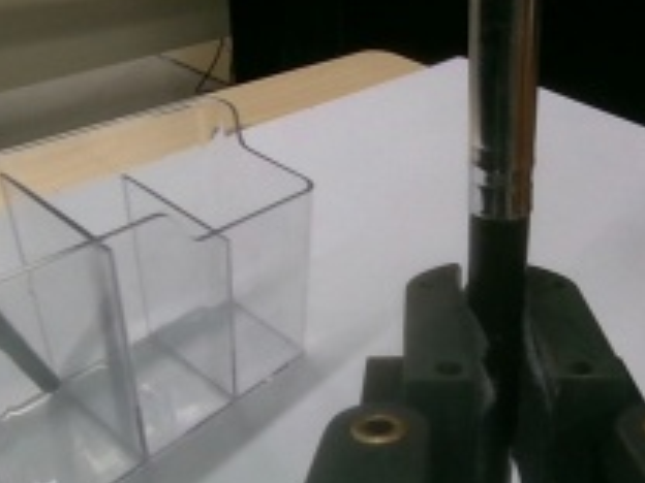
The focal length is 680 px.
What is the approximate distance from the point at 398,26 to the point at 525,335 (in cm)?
141.3

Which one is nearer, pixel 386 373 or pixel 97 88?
pixel 386 373

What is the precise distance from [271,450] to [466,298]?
0.185 metres

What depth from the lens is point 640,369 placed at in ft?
0.985

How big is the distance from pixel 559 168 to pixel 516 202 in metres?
0.414

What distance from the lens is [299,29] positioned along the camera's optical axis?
1.512m

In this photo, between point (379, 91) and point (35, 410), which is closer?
point (35, 410)

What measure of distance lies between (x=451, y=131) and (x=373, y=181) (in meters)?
0.106

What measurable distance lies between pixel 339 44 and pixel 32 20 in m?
0.641

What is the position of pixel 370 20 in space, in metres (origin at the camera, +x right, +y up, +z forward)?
(0.109, 0.476, 1.474)

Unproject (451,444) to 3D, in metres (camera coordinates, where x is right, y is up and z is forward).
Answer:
(0.015, -0.023, 0.075)

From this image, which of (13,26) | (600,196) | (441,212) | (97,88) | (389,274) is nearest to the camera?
(389,274)

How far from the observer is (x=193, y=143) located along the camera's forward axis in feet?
0.904

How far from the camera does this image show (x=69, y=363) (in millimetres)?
205

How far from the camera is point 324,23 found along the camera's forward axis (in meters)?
1.529

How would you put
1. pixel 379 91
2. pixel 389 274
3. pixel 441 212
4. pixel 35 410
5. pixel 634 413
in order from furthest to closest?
pixel 379 91, pixel 441 212, pixel 389 274, pixel 35 410, pixel 634 413

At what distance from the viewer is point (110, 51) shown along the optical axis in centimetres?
169.9

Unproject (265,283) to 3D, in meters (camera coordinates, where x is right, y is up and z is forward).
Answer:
(-0.020, -0.016, 0.257)

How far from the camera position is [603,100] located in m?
1.092

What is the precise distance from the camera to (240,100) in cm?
58.1

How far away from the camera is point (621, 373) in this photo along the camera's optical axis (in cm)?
7.3

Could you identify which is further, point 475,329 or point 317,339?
point 317,339

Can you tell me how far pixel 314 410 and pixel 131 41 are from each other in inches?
63.73
